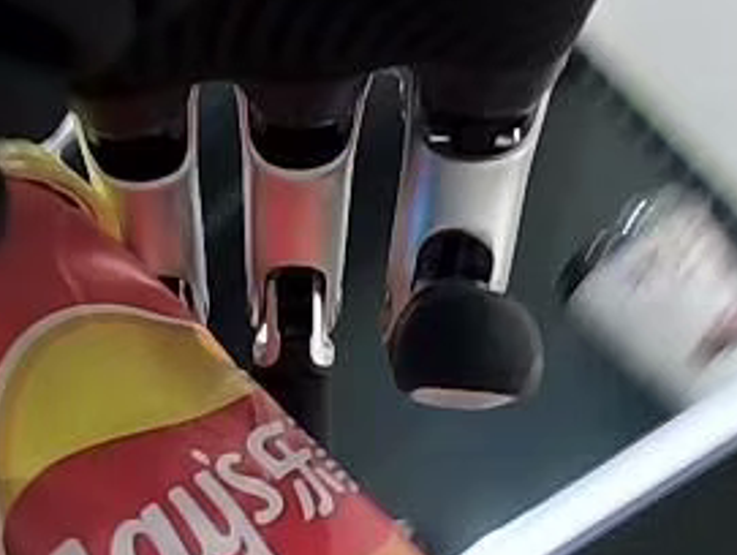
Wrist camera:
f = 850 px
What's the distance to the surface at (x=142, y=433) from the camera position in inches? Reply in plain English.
The range from the camera to the surface at (x=142, y=433) is 3.2 inches.
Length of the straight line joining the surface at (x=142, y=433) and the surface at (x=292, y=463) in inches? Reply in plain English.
The segment joining the surface at (x=142, y=433) and the surface at (x=292, y=463) has a length of 0.6 inches.
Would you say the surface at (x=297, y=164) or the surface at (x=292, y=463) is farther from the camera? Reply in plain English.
Between the surface at (x=292, y=463) and the surface at (x=297, y=164), the one that lies farther from the camera is the surface at (x=297, y=164).
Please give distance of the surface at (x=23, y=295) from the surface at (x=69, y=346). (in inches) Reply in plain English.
Between the surface at (x=23, y=295) and the surface at (x=69, y=346), the distance is 0.3 inches.
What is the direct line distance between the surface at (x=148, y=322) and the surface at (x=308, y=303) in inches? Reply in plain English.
The distance of the surface at (x=148, y=322) from the surface at (x=308, y=303) is about 2.3 inches.
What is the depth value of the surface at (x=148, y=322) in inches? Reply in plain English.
From the lens, the surface at (x=148, y=322) is about 3.5 inches away.
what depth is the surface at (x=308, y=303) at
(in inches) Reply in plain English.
Looking through the camera, the surface at (x=308, y=303) is about 5.7 inches away.
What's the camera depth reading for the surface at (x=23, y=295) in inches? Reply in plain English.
The depth of the surface at (x=23, y=295) is 3.3 inches.
